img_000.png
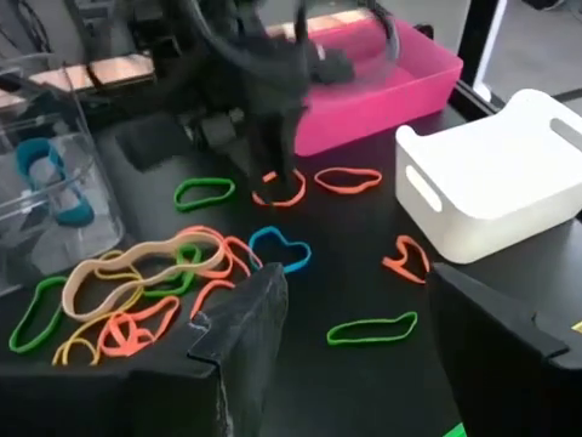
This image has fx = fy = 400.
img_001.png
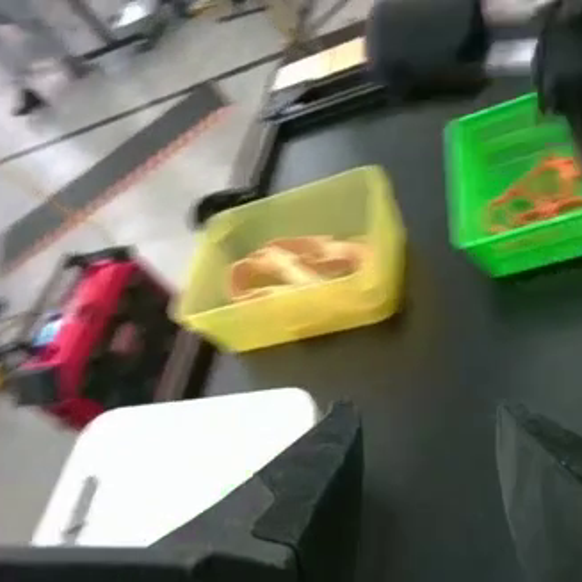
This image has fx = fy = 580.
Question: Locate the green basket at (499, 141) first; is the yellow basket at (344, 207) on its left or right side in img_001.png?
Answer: Left.

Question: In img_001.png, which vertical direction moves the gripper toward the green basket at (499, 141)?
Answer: Up.

